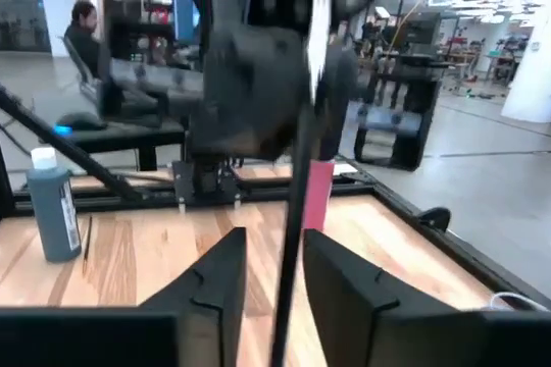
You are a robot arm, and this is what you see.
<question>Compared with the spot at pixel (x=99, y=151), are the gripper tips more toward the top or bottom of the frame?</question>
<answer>bottom</answer>
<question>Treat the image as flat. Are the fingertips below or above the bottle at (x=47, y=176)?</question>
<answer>below</answer>
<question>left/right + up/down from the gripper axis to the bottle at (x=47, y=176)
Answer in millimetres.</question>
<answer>left: 266 and down: 84</answer>
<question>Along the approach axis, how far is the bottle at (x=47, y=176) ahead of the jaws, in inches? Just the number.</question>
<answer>12.0</answer>
